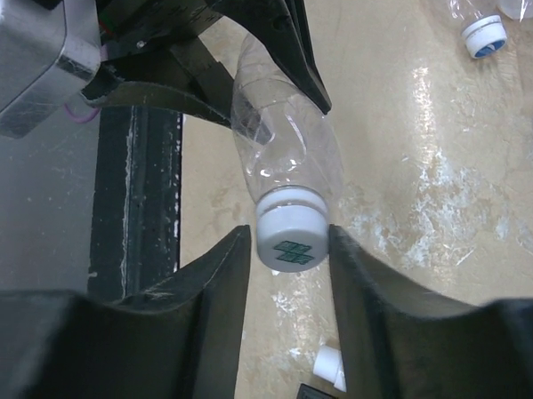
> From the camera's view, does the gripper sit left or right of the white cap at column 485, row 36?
Left
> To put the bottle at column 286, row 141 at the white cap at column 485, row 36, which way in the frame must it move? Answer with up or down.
Up
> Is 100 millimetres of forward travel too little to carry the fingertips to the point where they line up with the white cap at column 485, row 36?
Yes
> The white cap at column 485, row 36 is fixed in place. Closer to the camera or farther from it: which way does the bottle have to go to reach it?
Farther
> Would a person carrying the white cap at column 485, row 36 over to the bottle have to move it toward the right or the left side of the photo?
Left
